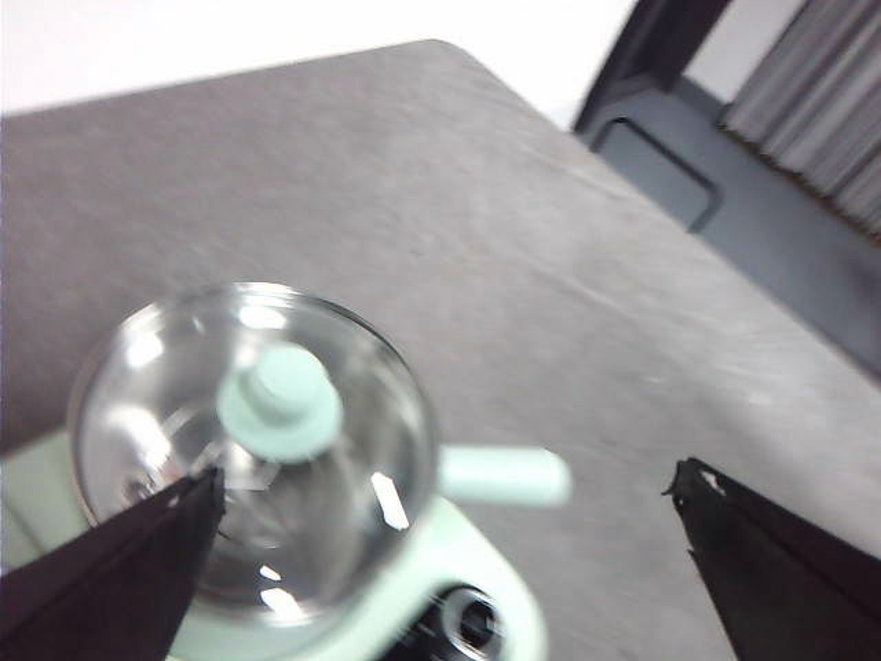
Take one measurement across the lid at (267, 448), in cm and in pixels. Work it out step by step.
Actual size ~ 15.5 cm
Edge pixels: (113, 336), (398, 543)
Size in the image = sqrt((398 - 113)**2 + (543 - 336)**2) = 352 px
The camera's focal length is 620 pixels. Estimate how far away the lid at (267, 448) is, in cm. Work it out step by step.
Depth = focal length * actual size / size in the image = 620 * 15.5 / 352 = 27.3 cm
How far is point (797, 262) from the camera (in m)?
2.526
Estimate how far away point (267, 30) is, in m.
0.656
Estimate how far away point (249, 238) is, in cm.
53.2
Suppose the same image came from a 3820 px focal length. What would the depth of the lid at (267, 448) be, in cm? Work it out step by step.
Depth = focal length * actual size / size in the image = 3820 * 15.5 / 352 = 168.2 cm
